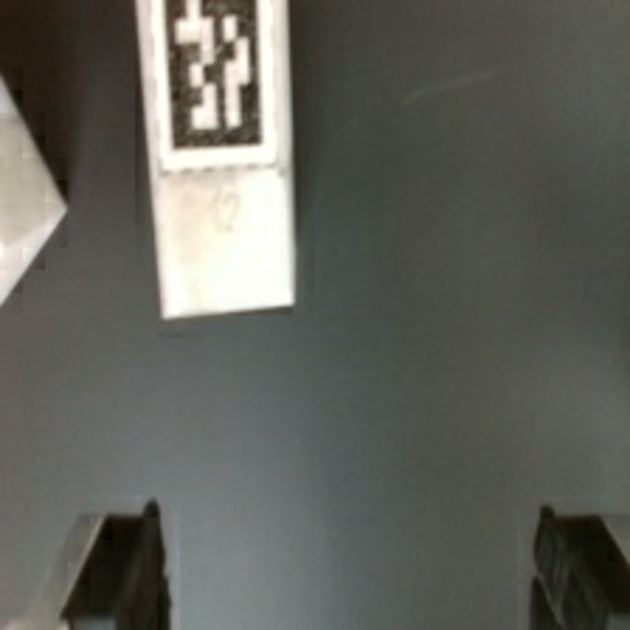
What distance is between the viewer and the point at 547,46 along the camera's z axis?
0.125 m

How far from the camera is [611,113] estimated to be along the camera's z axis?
0.129m

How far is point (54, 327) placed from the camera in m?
0.131

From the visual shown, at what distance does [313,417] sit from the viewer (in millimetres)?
140

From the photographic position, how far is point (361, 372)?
13.8 cm

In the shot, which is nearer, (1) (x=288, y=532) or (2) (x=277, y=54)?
(2) (x=277, y=54)

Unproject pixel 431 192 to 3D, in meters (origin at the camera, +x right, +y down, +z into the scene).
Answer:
(0.033, -0.019, 0.130)

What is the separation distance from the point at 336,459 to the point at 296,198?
0.049 meters

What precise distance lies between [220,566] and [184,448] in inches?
1.03

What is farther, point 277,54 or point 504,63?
point 504,63

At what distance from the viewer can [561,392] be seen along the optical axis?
143 mm

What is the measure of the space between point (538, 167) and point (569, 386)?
4.2cm

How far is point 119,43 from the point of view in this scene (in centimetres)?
11.9

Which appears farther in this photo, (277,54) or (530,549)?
(530,549)

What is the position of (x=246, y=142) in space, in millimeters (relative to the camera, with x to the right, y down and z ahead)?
(-16, -21, 96)

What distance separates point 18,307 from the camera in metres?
0.130

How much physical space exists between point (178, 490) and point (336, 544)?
0.052m

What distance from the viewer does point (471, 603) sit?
0.508ft

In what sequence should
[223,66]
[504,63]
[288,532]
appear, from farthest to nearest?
1. [288,532]
2. [504,63]
3. [223,66]

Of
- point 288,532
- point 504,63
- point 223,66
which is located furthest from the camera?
point 288,532

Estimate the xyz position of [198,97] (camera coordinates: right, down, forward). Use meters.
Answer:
(-0.026, -0.025, 0.095)

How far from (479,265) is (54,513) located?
139mm
